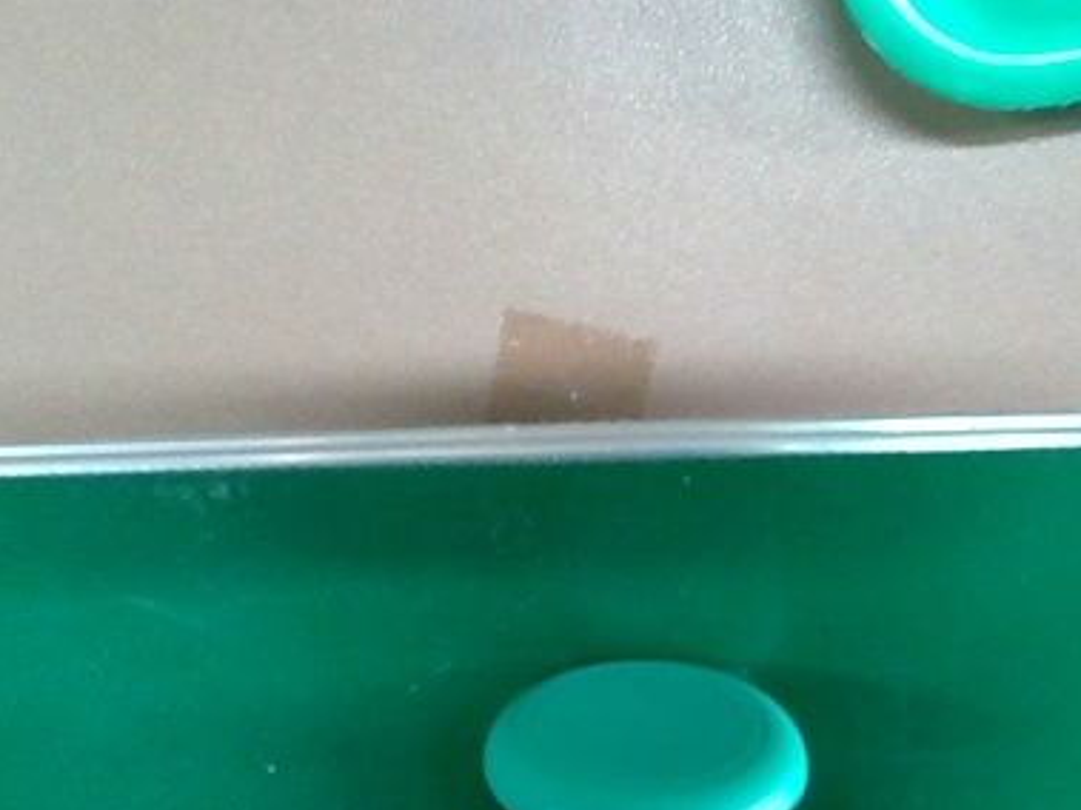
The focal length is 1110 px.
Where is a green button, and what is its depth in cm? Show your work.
Position in the image: (643, 760)
Edge pixels: (486, 761), (805, 761)
Span in pixels = 805 - 486 = 319 px
Physical span ~ 3.8 cm
Depth = focal length * physical span / span in pixels = 1110 * 3.8 / 319 = 13.2 cm
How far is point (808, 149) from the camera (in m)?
0.198
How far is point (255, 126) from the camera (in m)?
0.199
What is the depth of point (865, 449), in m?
0.143
